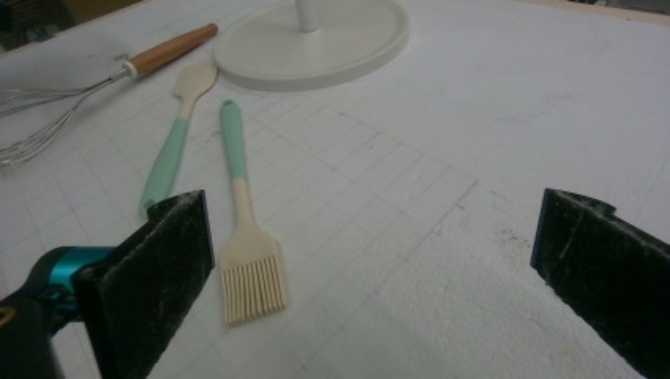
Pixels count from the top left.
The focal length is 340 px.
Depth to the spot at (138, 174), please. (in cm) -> ~25.4cm
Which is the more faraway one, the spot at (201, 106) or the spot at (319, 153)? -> The spot at (201, 106)
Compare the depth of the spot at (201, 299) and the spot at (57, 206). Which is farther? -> The spot at (57, 206)
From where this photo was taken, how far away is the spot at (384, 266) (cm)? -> ~17.7cm
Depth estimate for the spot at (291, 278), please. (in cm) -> ~17.9cm
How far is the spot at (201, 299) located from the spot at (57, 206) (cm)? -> ~15.1cm
